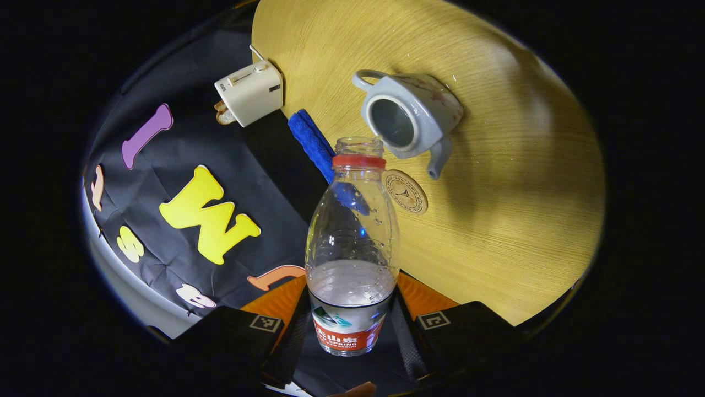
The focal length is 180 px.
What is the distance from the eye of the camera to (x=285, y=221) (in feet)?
1.93

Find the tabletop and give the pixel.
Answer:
(512, 182)

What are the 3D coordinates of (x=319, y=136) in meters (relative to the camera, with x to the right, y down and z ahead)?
(-0.095, -0.215, 0.479)

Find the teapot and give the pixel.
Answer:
[410,113]

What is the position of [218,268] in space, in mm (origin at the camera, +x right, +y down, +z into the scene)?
(-571, 333, 533)

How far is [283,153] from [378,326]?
0.58 metres

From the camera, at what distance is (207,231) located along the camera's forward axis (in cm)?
48.0

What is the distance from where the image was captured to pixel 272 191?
21.58 inches

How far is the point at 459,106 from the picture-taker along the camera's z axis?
4.57 inches

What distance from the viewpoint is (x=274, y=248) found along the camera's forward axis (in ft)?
1.97

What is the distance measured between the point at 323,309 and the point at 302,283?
35 mm

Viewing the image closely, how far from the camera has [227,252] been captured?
534 millimetres

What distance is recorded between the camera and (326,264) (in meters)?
0.09

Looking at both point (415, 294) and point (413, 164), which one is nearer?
point (415, 294)

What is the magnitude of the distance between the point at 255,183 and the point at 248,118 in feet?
0.81

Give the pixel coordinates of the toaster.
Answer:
(249, 93)

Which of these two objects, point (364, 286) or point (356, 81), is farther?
point (356, 81)

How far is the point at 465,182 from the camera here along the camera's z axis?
0.20 meters

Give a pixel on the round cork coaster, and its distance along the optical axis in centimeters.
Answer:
(406,192), 35.5 centimeters

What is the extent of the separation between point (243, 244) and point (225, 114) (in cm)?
53.6

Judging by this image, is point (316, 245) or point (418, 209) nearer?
point (316, 245)

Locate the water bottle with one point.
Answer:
[352, 242]
